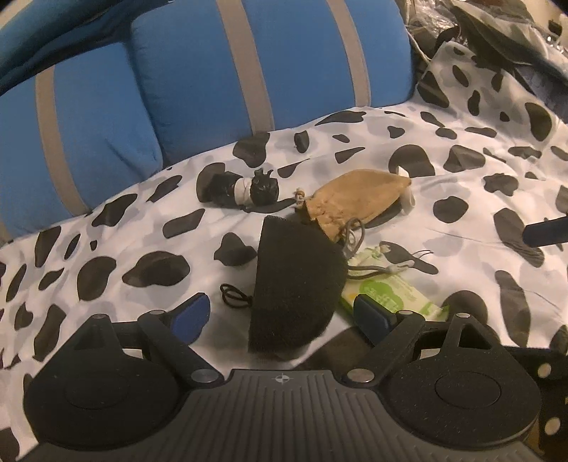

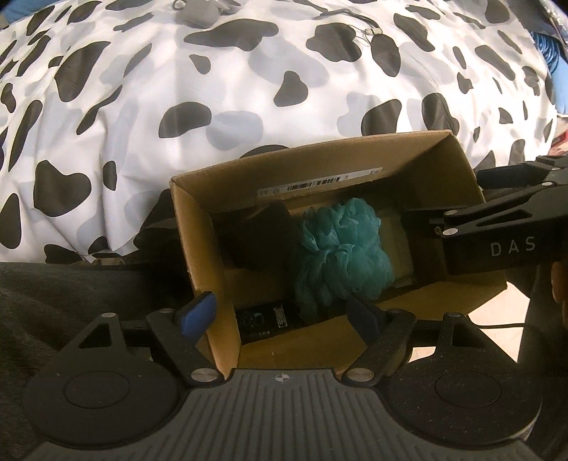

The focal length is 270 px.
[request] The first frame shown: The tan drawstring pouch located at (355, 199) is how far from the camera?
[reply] Approx. 11.5 in.
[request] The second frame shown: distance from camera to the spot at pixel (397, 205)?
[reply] Approx. 12.7 in.
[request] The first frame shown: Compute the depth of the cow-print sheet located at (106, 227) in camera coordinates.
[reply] Approx. 14.7 in.
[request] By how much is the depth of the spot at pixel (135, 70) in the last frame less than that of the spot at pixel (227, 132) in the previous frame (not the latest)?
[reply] 10.1 in.
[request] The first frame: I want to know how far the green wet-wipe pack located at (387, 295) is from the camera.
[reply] Approx. 7.9 in.
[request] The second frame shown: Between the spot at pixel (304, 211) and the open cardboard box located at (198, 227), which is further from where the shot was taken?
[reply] The spot at pixel (304, 211).
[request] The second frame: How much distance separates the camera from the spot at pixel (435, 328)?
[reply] Approx. 3.2 in.
